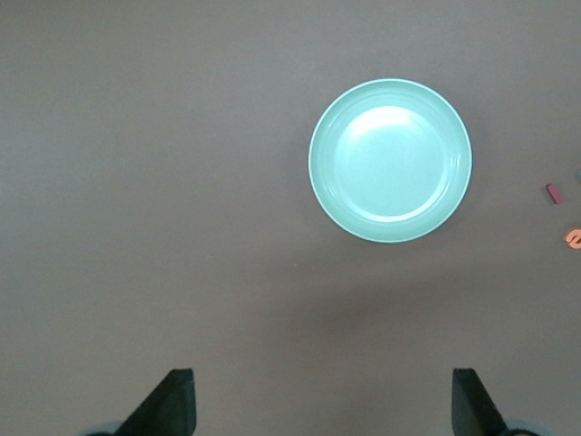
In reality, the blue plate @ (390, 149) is 195 mm wide.
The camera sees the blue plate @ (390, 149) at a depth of 543 mm.
